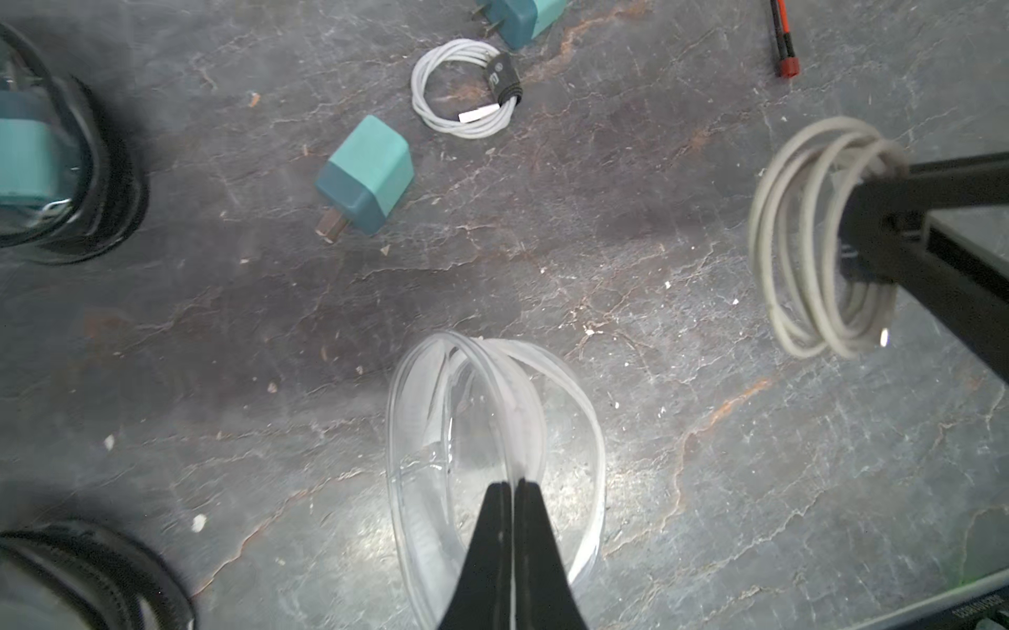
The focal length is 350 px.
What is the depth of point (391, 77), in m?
0.223
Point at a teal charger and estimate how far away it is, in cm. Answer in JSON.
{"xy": [366, 176], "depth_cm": 17.5}
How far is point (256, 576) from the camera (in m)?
0.189
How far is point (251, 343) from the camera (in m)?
0.198
